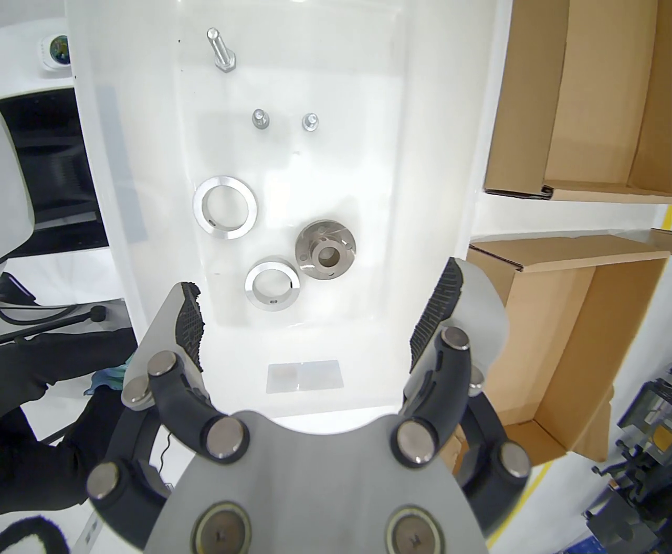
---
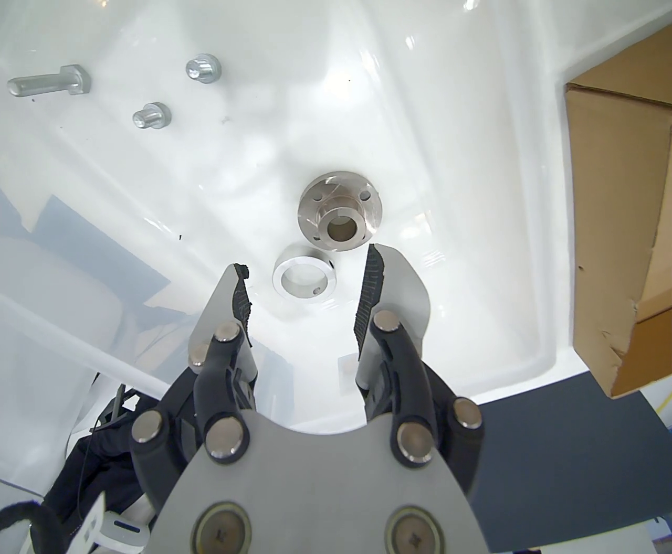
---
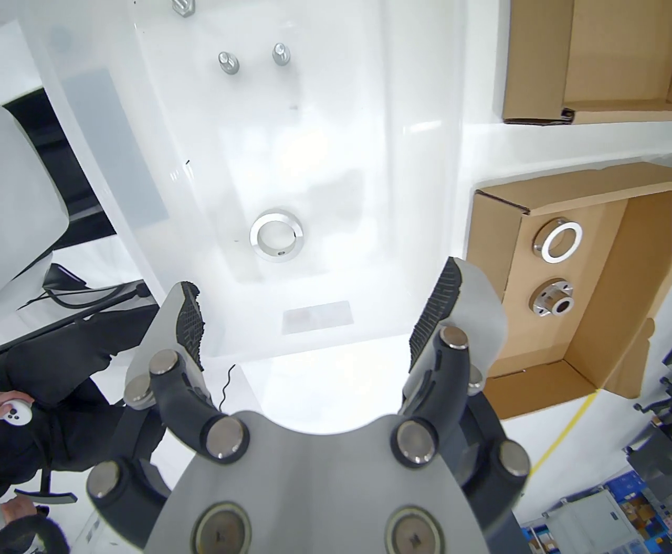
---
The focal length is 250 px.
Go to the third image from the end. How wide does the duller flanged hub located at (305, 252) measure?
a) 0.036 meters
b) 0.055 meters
b
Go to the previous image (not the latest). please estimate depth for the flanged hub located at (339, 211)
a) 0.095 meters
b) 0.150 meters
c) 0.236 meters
b
